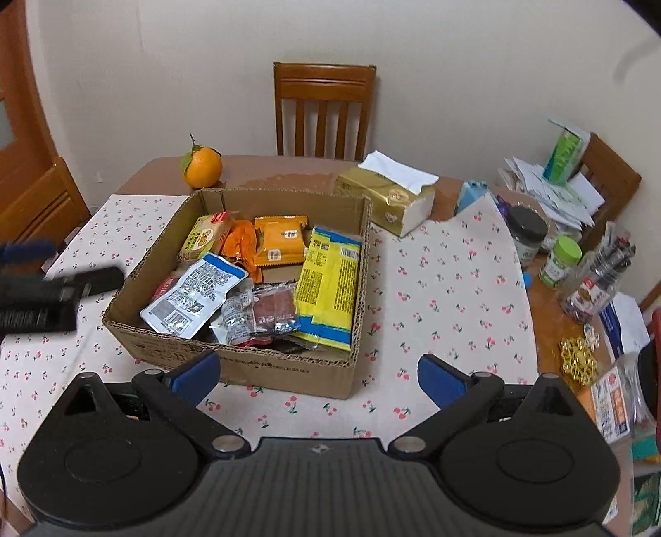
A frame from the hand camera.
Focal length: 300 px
Operator: Estimate the distance that separates the open cardboard box at (265, 372) and the orange packet at (281, 242). No need to be exact. Don't use digits.
Robot: Eighteen centimetres
Operator: Am I right that point (557, 160) is closer to the camera than the long yellow-and-blue bag at (331, 285), or not?
Robot: No
Operator: Depth to the orange packet at (281, 242), please. No need to be exact. Don't use digits.
Robot: Thirty-eight centimetres
Operator: What's the depth to the open cardboard box at (265, 372)? No need to be exact. Don't use digits.
Robot: Twenty-six centimetres
